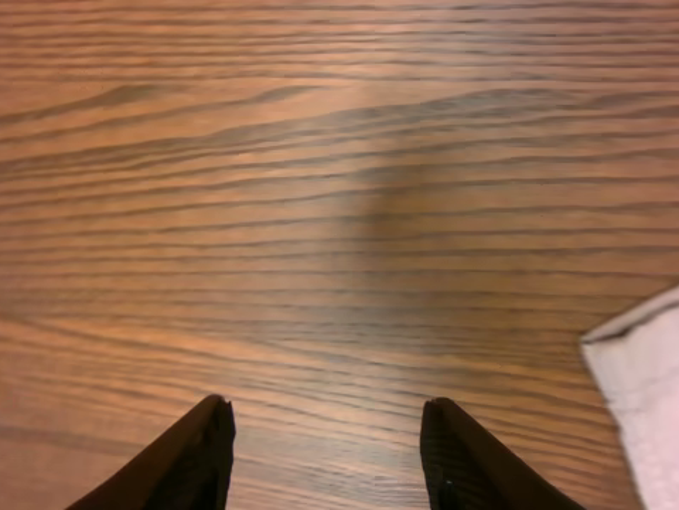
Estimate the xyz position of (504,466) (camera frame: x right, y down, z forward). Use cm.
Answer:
(2.3, 2.9, 6.4)

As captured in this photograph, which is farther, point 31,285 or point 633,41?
point 31,285

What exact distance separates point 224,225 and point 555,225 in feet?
0.48

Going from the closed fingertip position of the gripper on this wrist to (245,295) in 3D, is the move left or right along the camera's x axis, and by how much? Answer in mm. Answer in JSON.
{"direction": "left", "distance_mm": 43}

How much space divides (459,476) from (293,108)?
163 millimetres

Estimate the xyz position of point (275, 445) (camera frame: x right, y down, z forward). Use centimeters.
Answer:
(-3.5, 10.2, 24.4)

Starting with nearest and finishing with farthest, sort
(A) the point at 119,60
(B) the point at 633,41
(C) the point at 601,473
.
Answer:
(B) the point at 633,41
(A) the point at 119,60
(C) the point at 601,473

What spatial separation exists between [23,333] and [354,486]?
7.85 inches

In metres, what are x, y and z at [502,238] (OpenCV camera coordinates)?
(0.070, -0.007, 0.200)

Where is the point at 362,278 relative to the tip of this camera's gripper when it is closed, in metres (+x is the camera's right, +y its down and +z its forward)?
(0.014, -0.024, 0.118)

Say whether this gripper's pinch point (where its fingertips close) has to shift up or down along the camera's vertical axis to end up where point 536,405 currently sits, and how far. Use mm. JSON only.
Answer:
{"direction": "down", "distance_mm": 36}

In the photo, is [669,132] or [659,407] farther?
[659,407]

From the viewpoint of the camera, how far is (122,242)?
0.736 ft

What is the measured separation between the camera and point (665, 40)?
0.568 feet

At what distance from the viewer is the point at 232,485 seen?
254mm

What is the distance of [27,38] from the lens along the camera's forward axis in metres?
0.20

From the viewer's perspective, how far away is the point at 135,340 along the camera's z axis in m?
0.24

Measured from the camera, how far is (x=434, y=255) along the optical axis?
206 millimetres

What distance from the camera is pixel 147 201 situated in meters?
0.22

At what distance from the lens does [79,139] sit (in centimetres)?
21.3

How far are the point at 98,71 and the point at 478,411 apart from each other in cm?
23.8

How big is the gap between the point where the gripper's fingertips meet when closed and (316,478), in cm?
17.4

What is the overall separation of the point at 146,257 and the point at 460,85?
165mm

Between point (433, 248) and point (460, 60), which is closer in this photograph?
point (460, 60)

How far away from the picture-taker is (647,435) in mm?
213

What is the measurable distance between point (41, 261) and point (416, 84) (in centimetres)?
20.6

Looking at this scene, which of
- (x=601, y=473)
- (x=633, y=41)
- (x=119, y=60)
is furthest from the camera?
(x=601, y=473)
